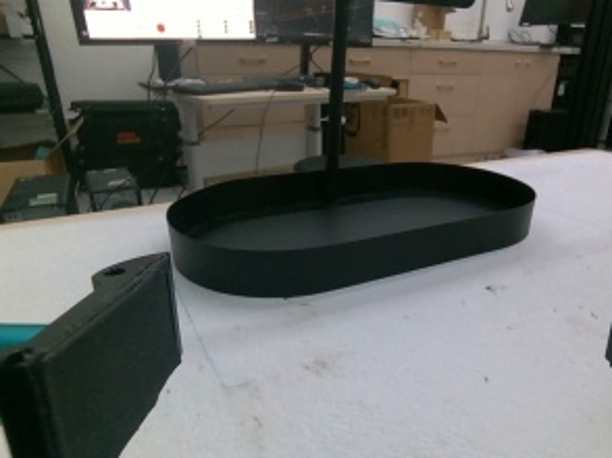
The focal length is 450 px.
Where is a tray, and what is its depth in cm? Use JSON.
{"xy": [296, 234], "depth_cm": 35.7}
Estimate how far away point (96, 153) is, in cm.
240.2
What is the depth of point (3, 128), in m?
2.350
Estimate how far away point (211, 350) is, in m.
0.219
